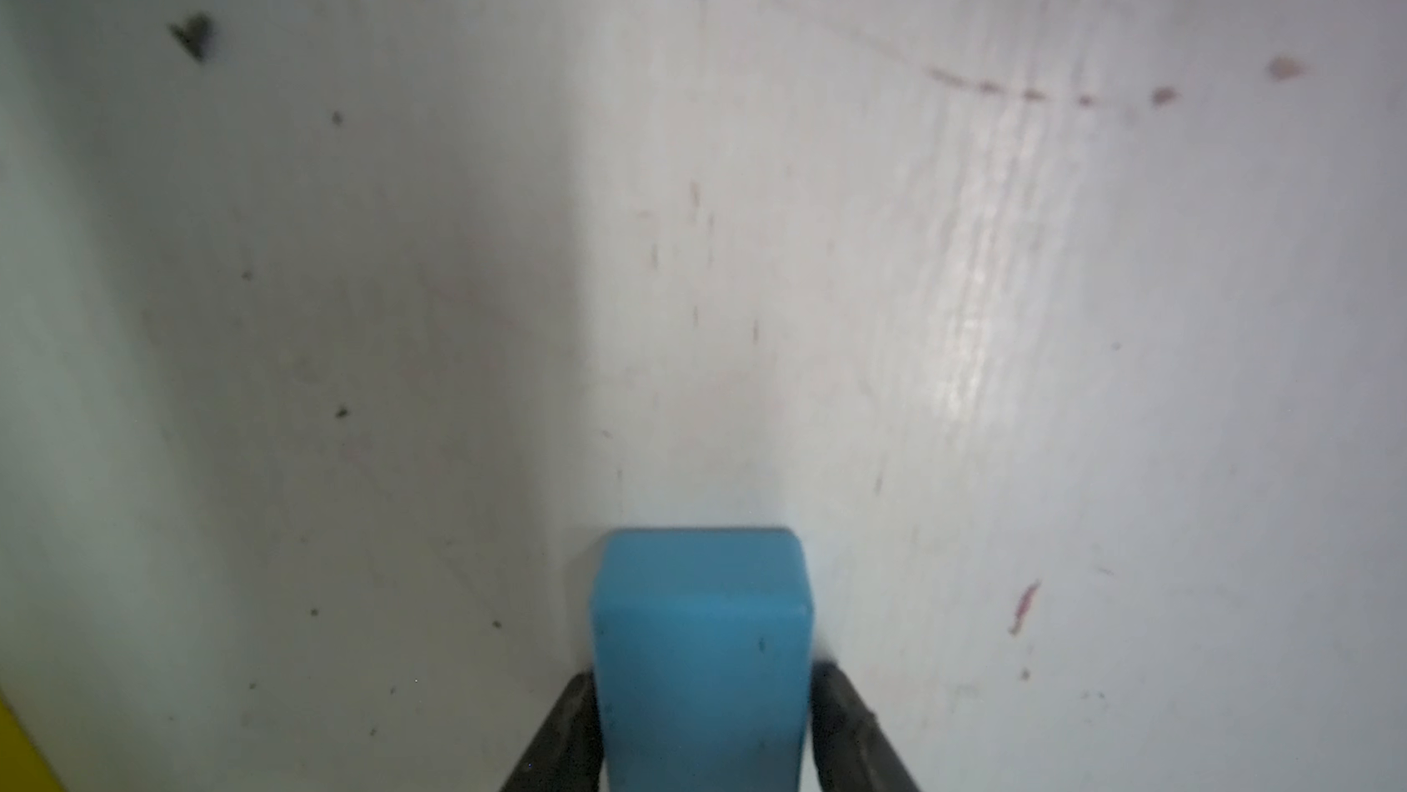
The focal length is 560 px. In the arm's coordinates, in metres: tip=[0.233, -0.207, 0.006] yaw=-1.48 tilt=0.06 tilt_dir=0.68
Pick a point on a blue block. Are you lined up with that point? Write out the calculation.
Blue block: pixel (701, 599)
Going straight down, the gripper lands at: (712, 699)
Error right in the image ≈ -0.001 m
Error up in the image ≈ 0.032 m
Image right, in the arm's axes = (cos(yaw), sin(yaw)) = (cos(-1.48), sin(-1.48)) = (0.091, -0.996)
Image up, in the arm's axes = (-sin(yaw), cos(yaw)) = (0.996, 0.091)
Move = error right × image right + error up × image up = -0.001 × (0.091, -0.996) + 0.032 × (0.996, 0.091) = (0.032, 0.004) m
New position = tip + move = (0.233, -0.207) + (0.032, 0.004) = (0.265, -0.203) m
Length of the move = √(0.032² + 0.004²) = 0.032 m
Lined up (within 0.02 m)? 0.032 ≥ 0.02, so no
